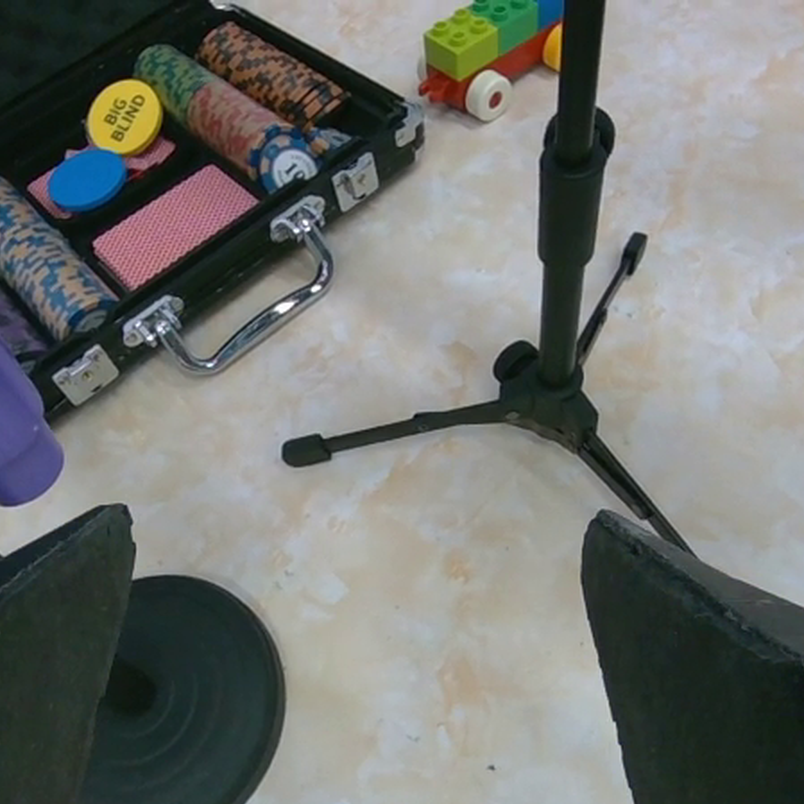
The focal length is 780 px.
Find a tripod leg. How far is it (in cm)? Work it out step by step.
Location: (307, 448)
Edge pixels: (283, 456), (520, 403)
Apparent size = sqrt((520 - 283)^2 + (456 - 403)^2) = 243 px
Actual size ≈ 11.3 cm
Distance from the camera = focal length * actual size / apparent size = 780 * 11.3 / 243 = 36.3 cm
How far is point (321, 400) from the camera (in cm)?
38.9
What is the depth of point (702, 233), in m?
0.40
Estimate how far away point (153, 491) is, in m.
0.38
